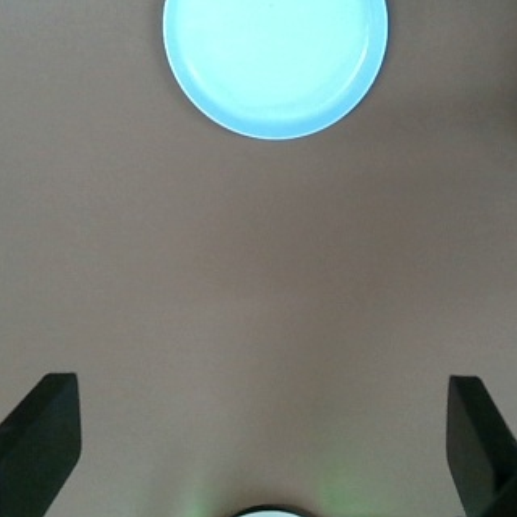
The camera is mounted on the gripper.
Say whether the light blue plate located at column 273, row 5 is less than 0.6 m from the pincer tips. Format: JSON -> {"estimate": true}
